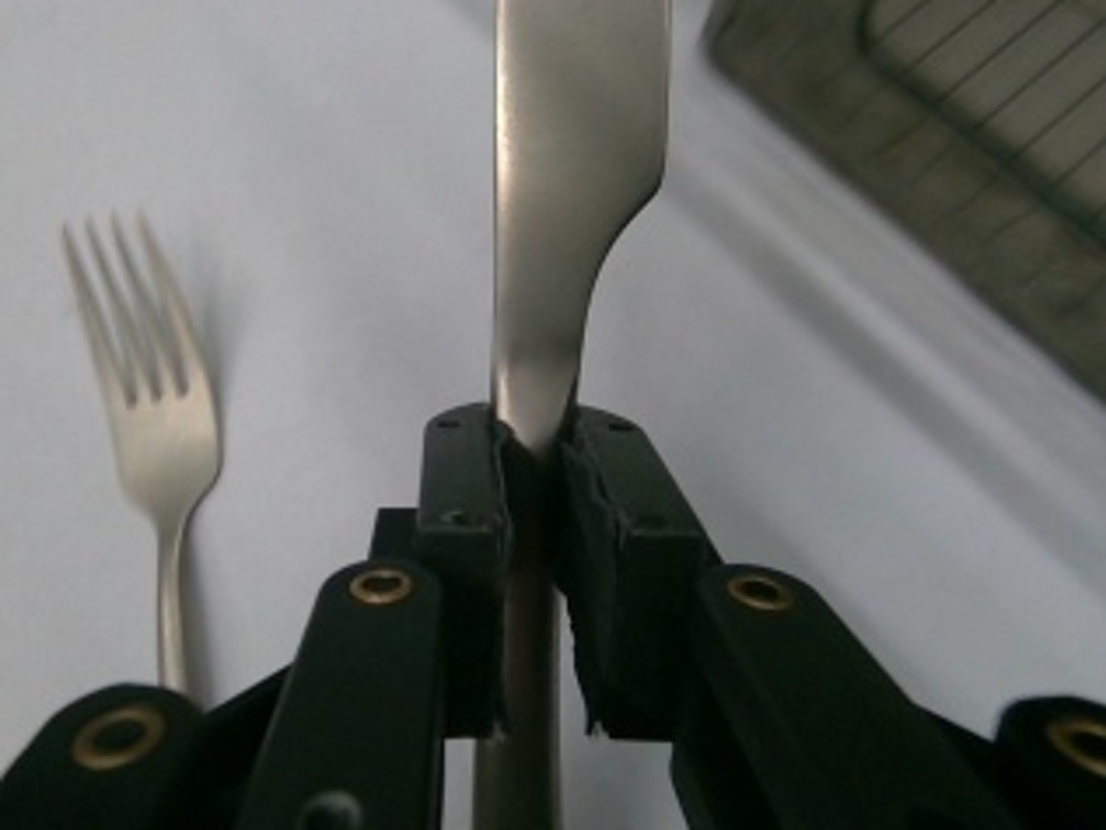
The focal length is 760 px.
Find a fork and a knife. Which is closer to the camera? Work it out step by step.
Fork: pixel (138, 330), depth ≈ 17.5 cm
Knife: pixel (582, 36), depth ≈ 8.0 cm
Compare the depths: 8.0 < 17.5
Closer to the camera: knife
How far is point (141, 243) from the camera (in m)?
0.182
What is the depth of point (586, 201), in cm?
8.3
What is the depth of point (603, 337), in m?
0.166
